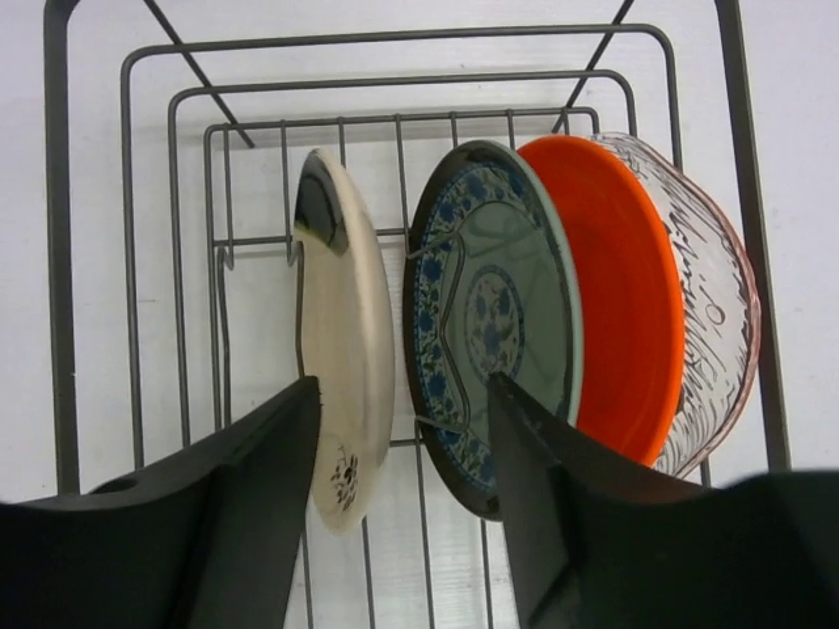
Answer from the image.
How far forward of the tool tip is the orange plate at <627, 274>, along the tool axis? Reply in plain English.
About 38 millimetres.
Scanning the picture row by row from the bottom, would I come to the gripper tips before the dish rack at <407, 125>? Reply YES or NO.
YES.
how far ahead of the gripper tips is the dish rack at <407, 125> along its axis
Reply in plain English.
The dish rack is 196 millimetres ahead.
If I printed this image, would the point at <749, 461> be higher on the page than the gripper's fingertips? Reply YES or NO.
NO.
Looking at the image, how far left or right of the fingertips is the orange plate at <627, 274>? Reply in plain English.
Roughly 73 millimetres to the right for the orange plate at <627, 274>.
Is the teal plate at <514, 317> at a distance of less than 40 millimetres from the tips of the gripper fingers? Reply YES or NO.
NO
